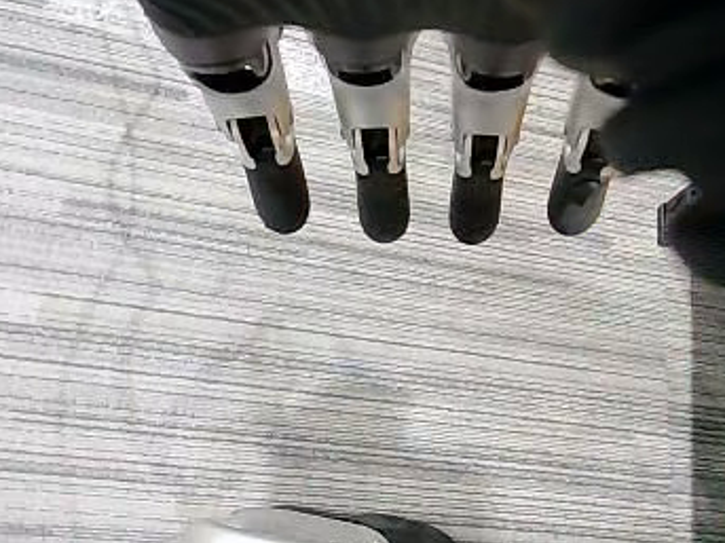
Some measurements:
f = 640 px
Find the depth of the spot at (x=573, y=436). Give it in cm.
61.7
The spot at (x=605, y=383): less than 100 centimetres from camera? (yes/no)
Yes
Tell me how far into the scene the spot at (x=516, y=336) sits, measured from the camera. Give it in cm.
64.2
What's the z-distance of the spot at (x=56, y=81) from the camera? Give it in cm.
65.3
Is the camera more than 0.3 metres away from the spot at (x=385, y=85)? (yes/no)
No
